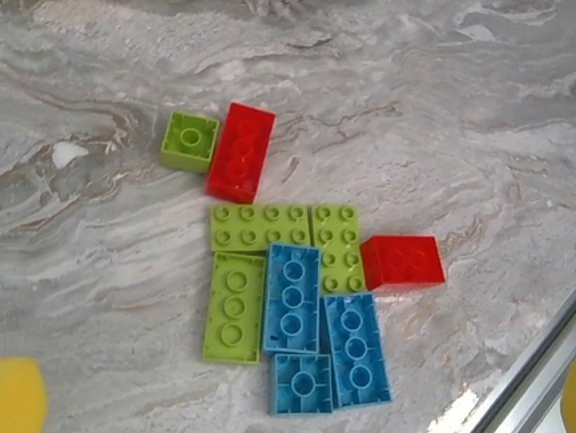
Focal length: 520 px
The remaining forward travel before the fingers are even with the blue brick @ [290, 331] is 17 centimeters.
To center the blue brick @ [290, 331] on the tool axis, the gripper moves 1 centimeter to the left and 13 centimeters down.
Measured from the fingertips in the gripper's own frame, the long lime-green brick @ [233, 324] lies 4 centimeters to the left, 13 centimeters down and 17 centimeters forward.
